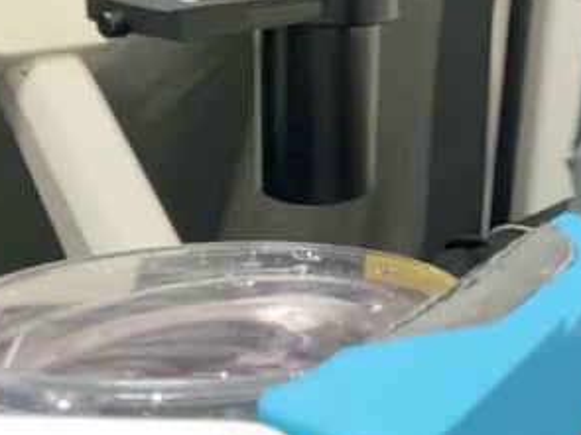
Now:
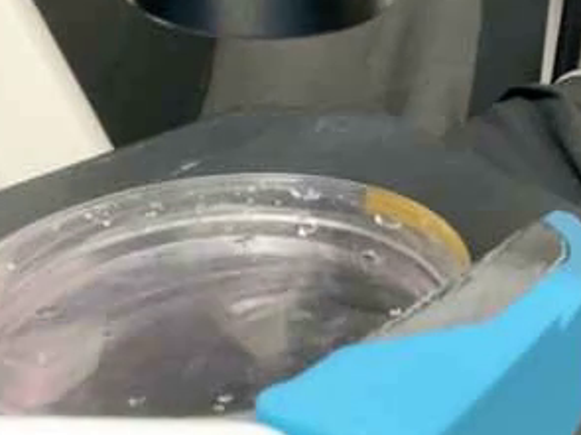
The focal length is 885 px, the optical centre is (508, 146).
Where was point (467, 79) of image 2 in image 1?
[420, 240]
